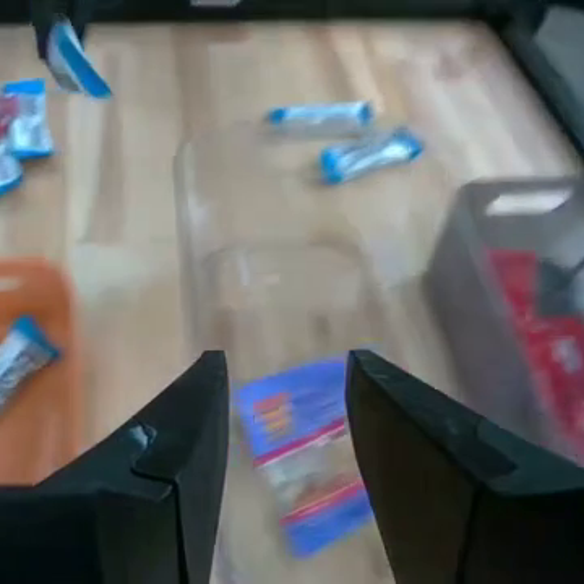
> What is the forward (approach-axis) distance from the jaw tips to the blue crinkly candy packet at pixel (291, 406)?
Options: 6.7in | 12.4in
6.7in
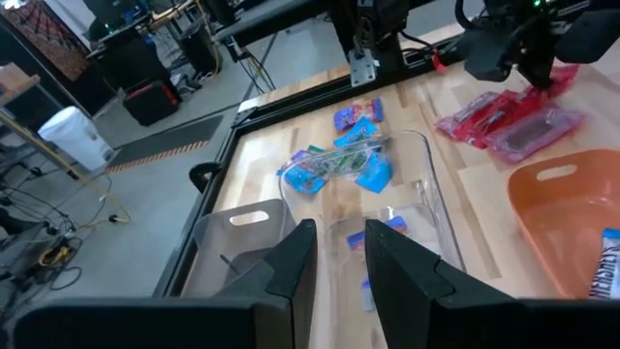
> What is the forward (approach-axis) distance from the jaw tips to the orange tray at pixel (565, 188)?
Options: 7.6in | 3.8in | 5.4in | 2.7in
7.6in
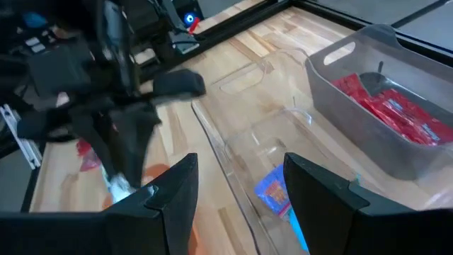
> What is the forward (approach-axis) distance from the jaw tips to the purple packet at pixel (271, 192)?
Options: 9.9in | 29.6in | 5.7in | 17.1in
5.7in
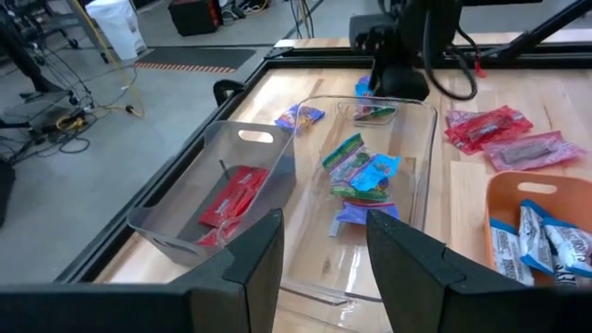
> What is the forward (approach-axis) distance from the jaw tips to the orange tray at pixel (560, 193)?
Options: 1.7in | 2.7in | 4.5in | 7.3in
7.3in
